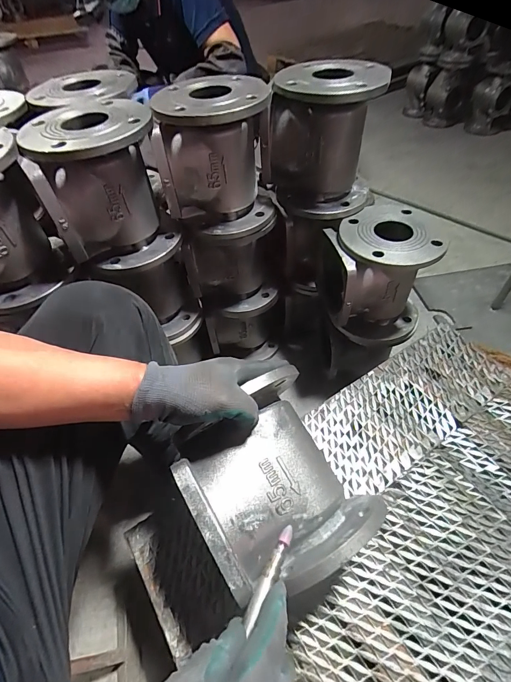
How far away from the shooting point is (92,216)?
549mm

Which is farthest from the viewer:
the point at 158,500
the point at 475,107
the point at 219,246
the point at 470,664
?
the point at 475,107

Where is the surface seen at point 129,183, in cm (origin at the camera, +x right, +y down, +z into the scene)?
(-19.8, -24.6, 55.3)

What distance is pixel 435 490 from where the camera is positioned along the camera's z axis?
20.85 inches

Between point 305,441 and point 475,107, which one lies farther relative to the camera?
point 475,107

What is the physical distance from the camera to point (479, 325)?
1006 mm

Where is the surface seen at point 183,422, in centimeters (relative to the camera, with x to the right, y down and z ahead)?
(-7.6, 8.5, 36.9)

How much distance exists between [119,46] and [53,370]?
97.83 inches

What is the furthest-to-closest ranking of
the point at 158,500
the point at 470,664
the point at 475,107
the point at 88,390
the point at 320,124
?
the point at 475,107, the point at 158,500, the point at 320,124, the point at 470,664, the point at 88,390

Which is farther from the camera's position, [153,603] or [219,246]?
[219,246]

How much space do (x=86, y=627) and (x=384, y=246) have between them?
2.755 ft

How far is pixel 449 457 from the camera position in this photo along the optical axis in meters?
0.56

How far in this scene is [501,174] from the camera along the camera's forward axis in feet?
5.57

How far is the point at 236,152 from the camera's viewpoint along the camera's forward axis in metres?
0.61

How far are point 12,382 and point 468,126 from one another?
2.70 meters

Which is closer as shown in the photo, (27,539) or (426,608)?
(27,539)

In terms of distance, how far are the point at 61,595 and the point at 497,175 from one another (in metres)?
2.19

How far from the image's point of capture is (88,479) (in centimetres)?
40.1

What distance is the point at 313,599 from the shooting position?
1.481 ft

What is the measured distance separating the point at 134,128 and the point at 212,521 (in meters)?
0.51

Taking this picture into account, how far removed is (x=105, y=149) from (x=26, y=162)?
10.4 cm

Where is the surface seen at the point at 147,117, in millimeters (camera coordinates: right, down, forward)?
(-154, -320, 505)

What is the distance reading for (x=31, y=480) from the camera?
360 millimetres
